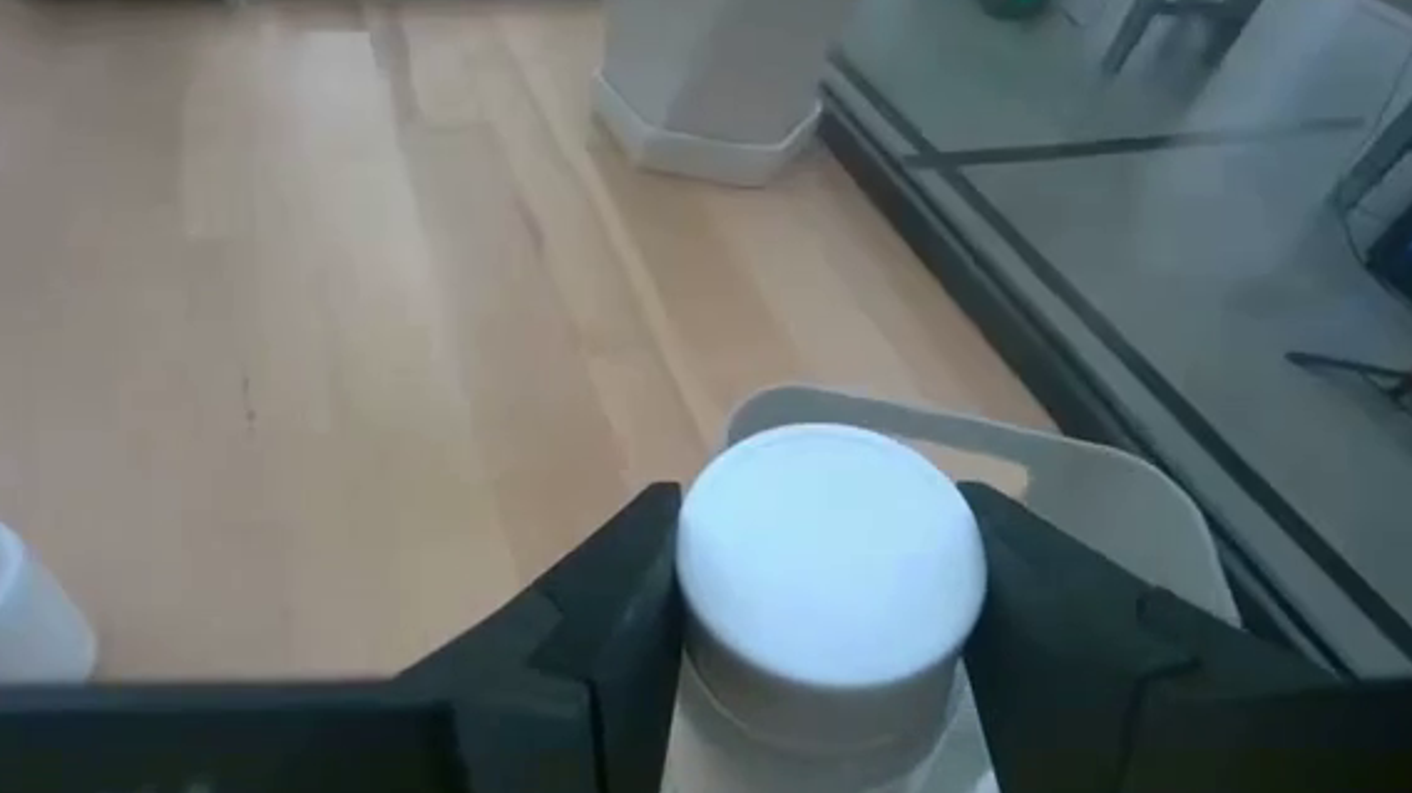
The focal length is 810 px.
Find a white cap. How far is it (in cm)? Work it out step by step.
Pixel: (829, 538)
Edge pixels: (830, 426), (830, 749)
Span in pixels = 749 − 426 = 323 px
True span ≈ 3.9 cm
Depth = focal length × true span / span in pixels = 810 × 3.9 / 323 = 9.8 cm
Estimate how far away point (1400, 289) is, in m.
2.369
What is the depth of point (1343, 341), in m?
2.161
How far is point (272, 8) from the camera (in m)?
0.476
